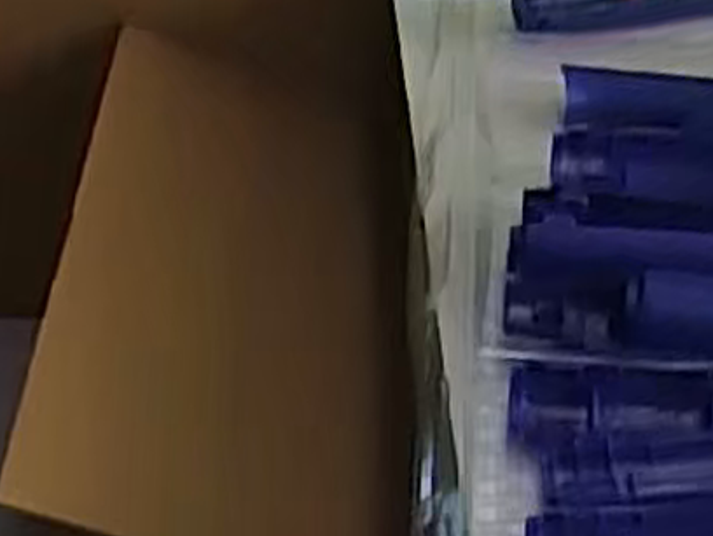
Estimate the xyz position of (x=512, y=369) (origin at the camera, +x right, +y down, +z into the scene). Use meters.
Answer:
(0.056, 0.036, 0.490)

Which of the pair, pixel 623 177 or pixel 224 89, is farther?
pixel 224 89

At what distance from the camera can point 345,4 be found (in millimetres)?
784

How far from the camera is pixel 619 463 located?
469 millimetres

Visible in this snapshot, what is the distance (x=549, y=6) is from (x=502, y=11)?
2.3 centimetres

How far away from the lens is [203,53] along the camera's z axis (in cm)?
81.8

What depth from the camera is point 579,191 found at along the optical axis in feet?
1.784

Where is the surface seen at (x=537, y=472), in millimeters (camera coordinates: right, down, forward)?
(62, 70, 471)

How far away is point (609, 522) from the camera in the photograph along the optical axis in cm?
44.2

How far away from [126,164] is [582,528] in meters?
0.534

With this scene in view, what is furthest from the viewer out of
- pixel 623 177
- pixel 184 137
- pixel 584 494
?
pixel 184 137

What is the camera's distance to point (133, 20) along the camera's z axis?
0.805 meters

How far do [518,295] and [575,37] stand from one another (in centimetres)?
21.1

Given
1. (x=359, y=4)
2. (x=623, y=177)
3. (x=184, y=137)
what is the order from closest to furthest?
(x=623, y=177), (x=359, y=4), (x=184, y=137)

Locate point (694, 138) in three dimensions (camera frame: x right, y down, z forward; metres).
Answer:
(0.142, -0.054, 0.579)

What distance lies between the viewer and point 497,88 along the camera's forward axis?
661 millimetres

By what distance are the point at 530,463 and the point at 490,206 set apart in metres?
0.127

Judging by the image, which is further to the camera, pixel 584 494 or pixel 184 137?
pixel 184 137

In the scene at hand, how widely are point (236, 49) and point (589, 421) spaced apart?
0.403 metres

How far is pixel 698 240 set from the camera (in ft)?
1.723

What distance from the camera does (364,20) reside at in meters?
0.792

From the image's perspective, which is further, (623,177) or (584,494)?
(623,177)

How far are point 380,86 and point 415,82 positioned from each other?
18.3cm
